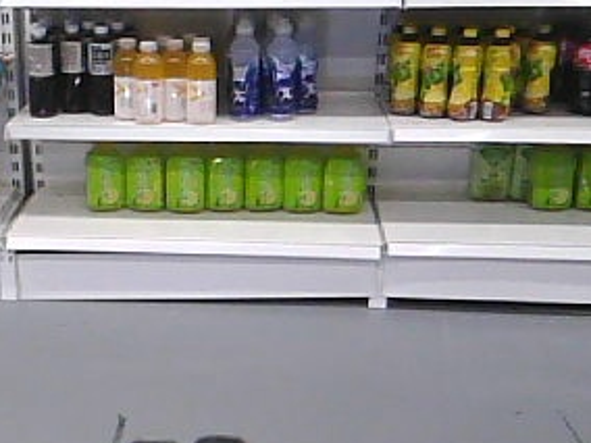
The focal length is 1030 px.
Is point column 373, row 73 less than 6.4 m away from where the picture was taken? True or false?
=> True
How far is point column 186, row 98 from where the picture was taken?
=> 2.34 m
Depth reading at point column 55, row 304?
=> 2.38 m
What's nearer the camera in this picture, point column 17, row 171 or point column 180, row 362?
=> Point column 180, row 362
